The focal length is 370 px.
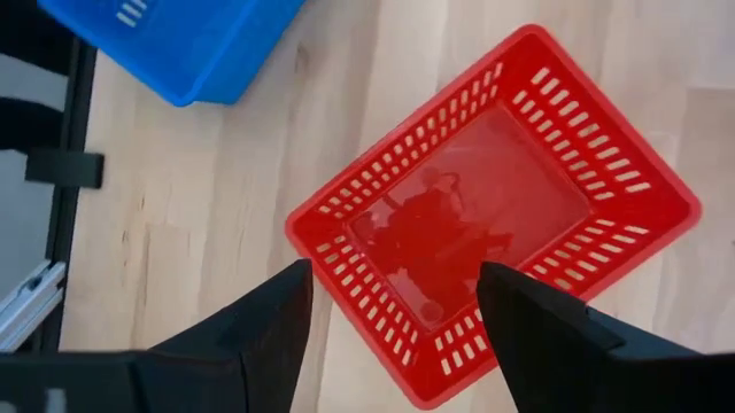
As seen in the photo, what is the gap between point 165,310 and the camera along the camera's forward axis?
0.836ft

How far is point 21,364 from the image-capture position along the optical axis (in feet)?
0.110

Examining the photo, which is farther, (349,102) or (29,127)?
(29,127)

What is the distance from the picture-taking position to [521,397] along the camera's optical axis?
83 millimetres

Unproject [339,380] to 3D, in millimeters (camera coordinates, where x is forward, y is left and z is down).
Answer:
(239, 18, 110)

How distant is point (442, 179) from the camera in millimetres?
228

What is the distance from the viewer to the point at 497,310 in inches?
3.64

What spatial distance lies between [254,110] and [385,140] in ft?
0.377

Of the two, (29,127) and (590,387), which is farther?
(29,127)

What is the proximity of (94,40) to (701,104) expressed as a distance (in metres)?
0.341

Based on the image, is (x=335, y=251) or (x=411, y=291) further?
(x=411, y=291)

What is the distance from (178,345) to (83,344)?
279mm

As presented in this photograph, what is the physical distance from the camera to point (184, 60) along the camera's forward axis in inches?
9.96

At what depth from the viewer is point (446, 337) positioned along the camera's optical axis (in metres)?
0.214

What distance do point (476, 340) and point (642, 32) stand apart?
0.667ft

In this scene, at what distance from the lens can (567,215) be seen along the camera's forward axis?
0.716ft

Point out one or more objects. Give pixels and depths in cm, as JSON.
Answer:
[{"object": "table", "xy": [247, 172], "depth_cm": 24.8}]

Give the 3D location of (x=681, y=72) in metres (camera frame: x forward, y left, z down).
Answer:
(0.213, -0.183, -0.080)
